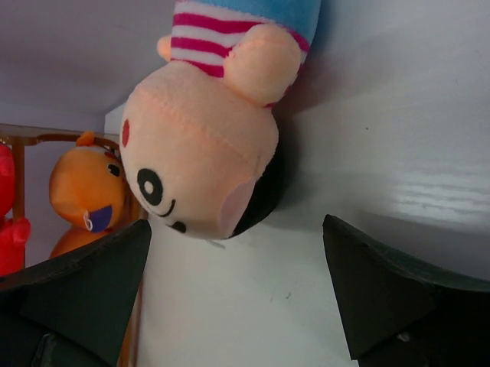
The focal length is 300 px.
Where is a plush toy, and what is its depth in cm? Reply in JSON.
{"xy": [200, 135], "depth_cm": 13.7}
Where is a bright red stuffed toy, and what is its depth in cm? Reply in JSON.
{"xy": [14, 232], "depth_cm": 33.5}
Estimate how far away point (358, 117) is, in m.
0.157
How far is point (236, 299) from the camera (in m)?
0.248
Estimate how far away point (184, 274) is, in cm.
33.8
